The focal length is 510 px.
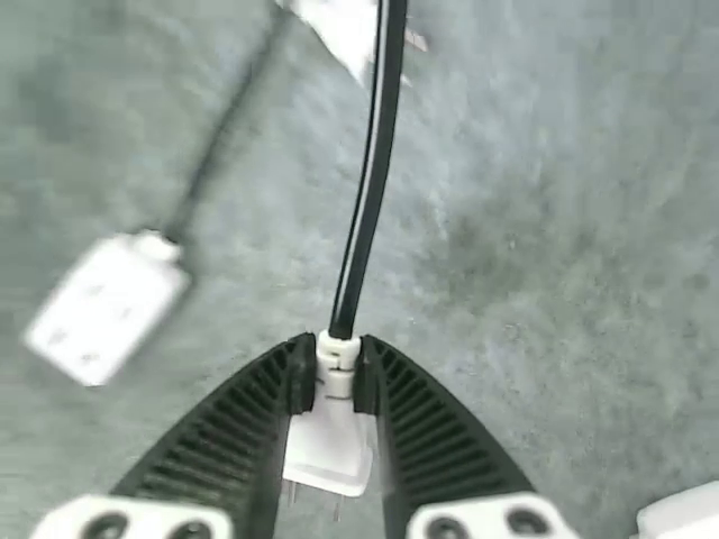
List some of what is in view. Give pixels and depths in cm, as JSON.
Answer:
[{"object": "white two-prong plug", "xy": [328, 432], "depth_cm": 13.3}, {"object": "white outlet socket", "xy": [103, 307], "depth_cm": 17.4}]

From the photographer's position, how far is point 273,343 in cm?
20.2

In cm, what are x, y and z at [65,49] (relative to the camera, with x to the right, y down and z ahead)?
(-10.5, -7.6, 17.5)

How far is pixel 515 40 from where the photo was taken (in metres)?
0.182

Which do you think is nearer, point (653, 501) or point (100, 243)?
point (100, 243)

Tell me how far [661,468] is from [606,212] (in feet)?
0.385

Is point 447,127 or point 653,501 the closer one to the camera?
point 447,127

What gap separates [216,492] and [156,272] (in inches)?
4.44

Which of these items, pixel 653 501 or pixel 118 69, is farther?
pixel 653 501

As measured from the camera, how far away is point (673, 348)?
0.211m

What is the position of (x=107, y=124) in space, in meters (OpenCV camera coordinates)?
(-0.094, -0.052, 0.181)

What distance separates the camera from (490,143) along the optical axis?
0.623ft

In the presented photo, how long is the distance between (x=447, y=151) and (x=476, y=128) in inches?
0.53

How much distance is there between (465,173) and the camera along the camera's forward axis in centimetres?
19.2

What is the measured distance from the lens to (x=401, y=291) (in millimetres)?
200

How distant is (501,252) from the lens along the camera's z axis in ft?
0.654

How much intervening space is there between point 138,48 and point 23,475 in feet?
0.575

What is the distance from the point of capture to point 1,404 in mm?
201
